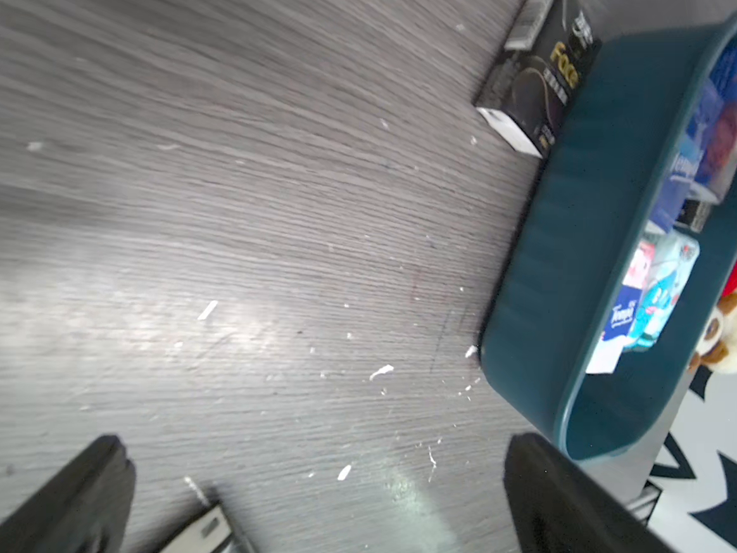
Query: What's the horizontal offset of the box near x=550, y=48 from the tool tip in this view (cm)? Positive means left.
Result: -11.2
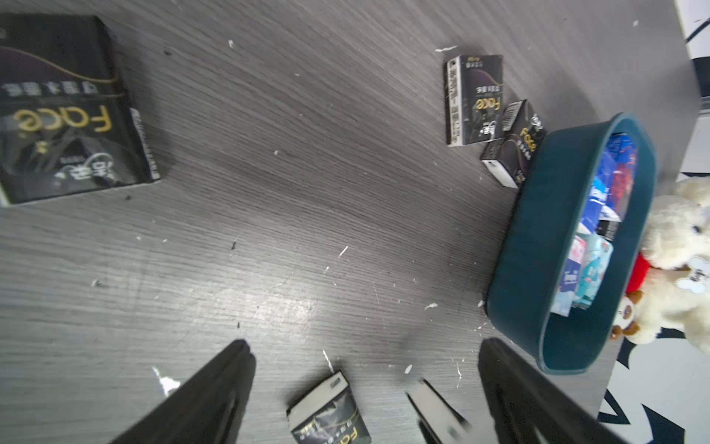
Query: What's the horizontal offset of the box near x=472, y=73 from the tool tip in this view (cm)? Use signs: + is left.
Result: -8.6
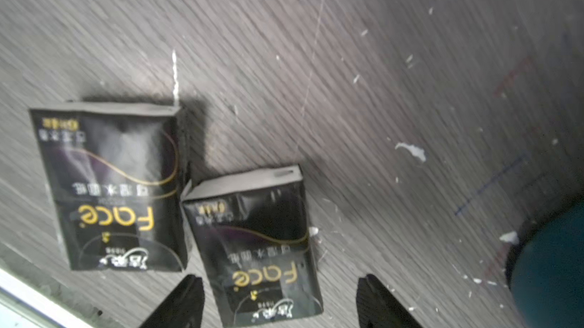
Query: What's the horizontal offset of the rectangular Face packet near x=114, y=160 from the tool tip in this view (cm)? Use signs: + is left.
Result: 5.9
